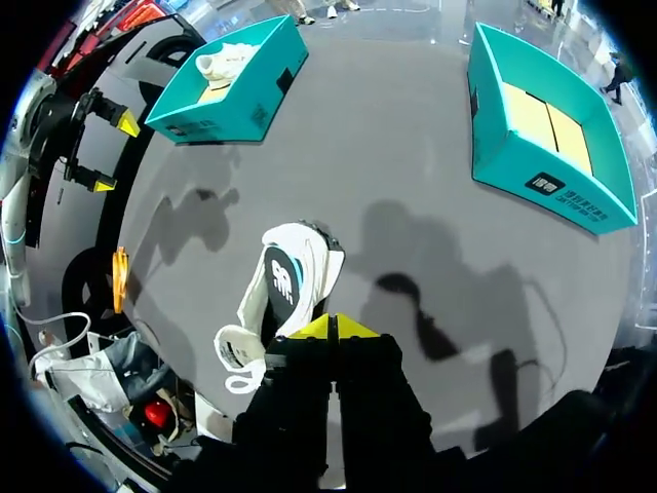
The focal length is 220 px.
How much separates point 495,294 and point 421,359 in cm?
15.1

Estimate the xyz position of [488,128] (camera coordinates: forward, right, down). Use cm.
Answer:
(22.1, 21.8, -15.2)

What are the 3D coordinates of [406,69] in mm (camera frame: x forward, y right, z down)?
(346, 156, -358)

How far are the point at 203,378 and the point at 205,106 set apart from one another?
1.848ft

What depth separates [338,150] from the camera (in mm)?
354

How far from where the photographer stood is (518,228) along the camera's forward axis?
25.7 centimetres

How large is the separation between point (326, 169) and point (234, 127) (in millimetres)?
208

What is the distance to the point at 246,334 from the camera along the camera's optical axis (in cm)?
21.7

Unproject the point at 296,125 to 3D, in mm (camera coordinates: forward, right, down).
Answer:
(385, -73, -218)

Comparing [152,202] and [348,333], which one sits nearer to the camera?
[348,333]

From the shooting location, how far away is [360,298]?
1.015 feet

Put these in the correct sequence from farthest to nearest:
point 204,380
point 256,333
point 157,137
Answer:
point 157,137 > point 204,380 > point 256,333

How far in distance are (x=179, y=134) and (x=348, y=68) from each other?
451 millimetres

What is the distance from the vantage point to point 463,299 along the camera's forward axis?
27.0cm

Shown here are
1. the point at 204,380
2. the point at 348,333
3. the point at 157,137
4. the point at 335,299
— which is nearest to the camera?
the point at 348,333

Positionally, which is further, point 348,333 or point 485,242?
point 485,242

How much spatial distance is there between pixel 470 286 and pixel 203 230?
504mm

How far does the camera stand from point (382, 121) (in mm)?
341

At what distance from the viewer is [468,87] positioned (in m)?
0.305

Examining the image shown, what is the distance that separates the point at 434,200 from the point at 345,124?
0.676ft

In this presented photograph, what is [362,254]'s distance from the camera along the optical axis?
0.318 metres

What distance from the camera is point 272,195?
0.372 metres

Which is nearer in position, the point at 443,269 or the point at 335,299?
the point at 443,269
